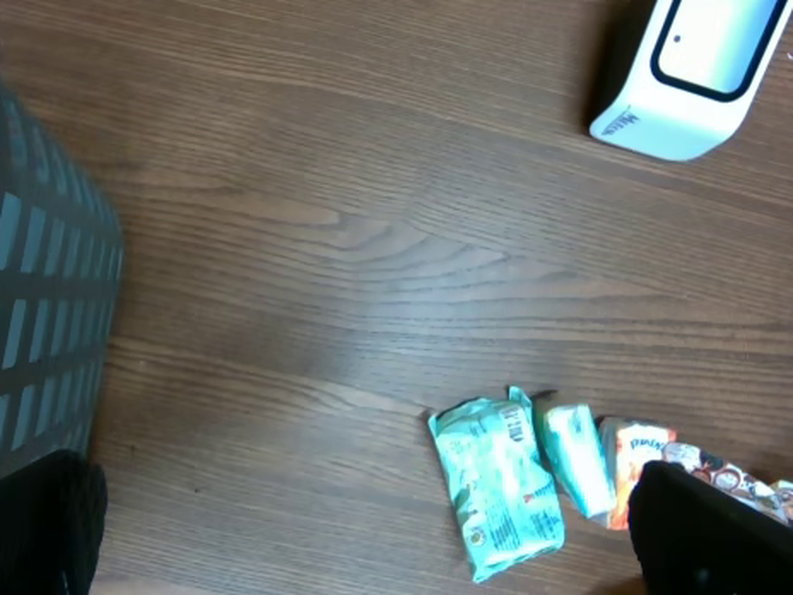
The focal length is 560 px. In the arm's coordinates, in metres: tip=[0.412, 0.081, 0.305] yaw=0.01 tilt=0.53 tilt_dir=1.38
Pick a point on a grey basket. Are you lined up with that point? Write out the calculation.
Grey basket: pixel (26, 284)
Going straight down, the gripper lands at: (309, 359)
Gap right in the picture ≈ -0.113 m
Gap up in the picture ≈ 0.041 m
Picture right, in the arm's axes = (cos(yaw), sin(yaw)) = (cos(0.01), sin(0.01)) = (1.000, 0.010)
Picture up, in the arm's axes = (-sin(yaw), cos(yaw)) = (-0.010, 1.000)
Move = gap right * picture right + gap up * picture up = -0.113 * (1.000, 0.010) + 0.041 * (-0.010, 1.000) = (-0.113, 0.040) m
New position = tip + move = (0.412, 0.081) + (-0.113, 0.040) = (0.299, 0.121) m
Distance to move = sqrt((-0.113)^2 + 0.040^2) = 0.120 m
Lined up (within 0.02 m)? 0.120 >= 0.02, so no
